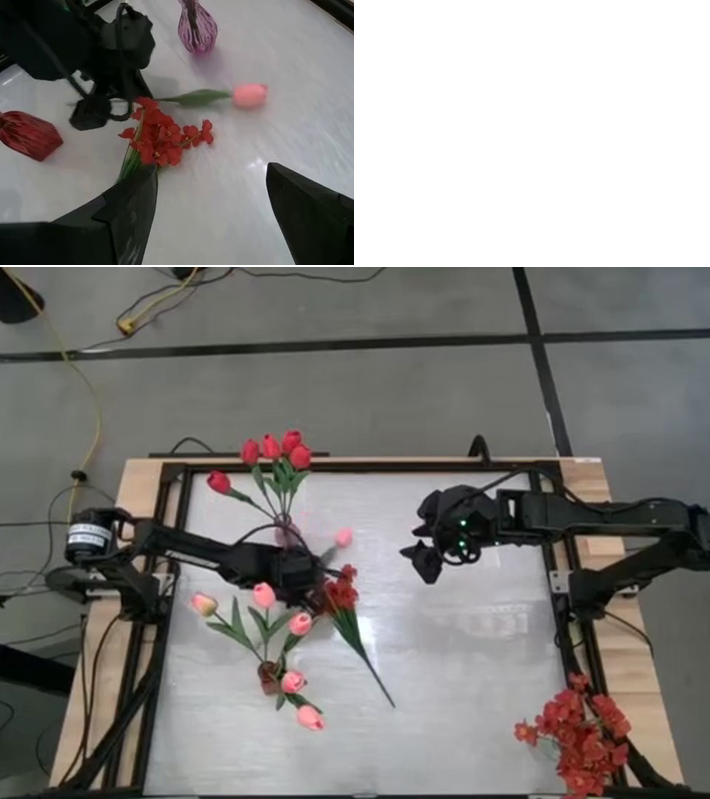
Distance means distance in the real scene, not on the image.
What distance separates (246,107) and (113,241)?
320mm

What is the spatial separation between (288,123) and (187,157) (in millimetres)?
150

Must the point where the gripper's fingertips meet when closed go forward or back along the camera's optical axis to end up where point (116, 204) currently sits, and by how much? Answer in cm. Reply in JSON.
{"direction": "back", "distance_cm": 4.0}

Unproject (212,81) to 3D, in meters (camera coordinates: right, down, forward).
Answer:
(0.059, -0.083, 0.387)

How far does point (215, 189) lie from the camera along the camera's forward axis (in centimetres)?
31.6

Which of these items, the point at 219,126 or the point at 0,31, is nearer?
the point at 0,31

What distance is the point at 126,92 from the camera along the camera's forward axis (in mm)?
297

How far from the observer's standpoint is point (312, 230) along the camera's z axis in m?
0.070

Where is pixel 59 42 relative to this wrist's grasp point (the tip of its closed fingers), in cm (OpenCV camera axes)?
(-11.9, -9.8, 10.5)

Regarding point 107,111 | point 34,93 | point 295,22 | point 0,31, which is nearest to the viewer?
point 0,31

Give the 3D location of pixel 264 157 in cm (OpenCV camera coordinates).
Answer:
(11.7, 3.4, 31.3)

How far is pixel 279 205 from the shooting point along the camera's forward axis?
92mm

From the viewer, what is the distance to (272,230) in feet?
0.905

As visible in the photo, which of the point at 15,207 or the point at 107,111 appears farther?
the point at 15,207

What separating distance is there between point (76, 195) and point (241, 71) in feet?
1.064

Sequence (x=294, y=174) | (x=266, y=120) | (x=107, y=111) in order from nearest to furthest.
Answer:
(x=294, y=174)
(x=107, y=111)
(x=266, y=120)

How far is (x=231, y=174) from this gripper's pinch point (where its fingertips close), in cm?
22.0

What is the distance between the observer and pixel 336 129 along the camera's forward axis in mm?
299

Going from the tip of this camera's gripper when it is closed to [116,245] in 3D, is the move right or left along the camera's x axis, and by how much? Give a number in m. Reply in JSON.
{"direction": "left", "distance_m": 0.033}

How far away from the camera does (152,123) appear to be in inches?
13.19

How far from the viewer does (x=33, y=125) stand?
380mm

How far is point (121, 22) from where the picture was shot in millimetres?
281

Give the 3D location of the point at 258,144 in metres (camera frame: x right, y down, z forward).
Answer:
(0.113, 0.017, 0.323)

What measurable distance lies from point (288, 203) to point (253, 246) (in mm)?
225

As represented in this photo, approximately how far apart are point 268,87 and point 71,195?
13.62 inches

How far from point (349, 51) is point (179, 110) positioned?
0.886ft

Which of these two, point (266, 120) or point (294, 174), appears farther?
point (266, 120)
